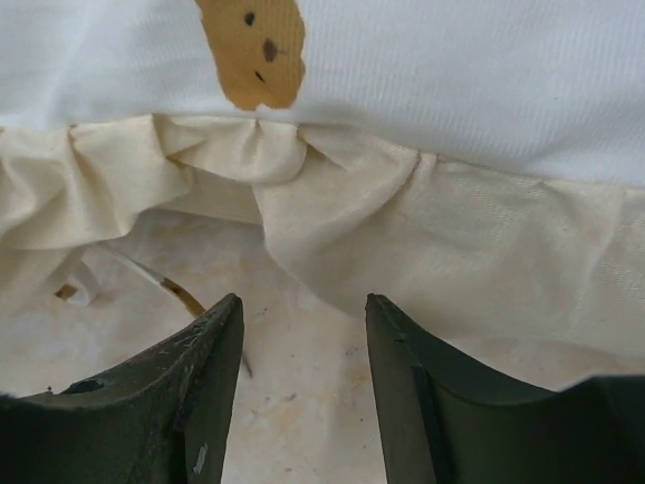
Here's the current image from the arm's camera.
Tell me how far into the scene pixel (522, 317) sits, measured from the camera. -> 0.135 m
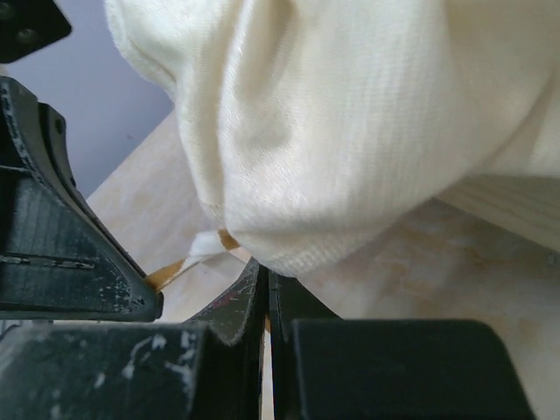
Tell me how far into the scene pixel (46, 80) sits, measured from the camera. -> 0.472 m
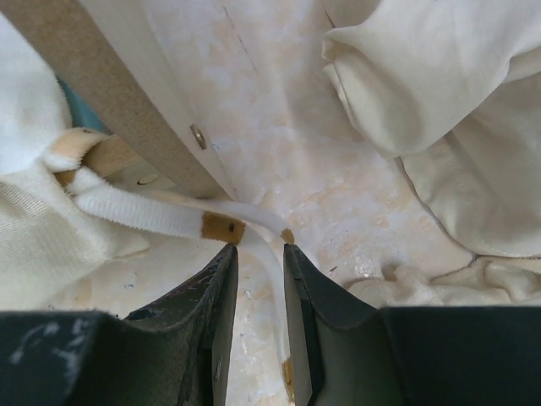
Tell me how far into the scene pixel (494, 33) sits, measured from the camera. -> 0.113 m
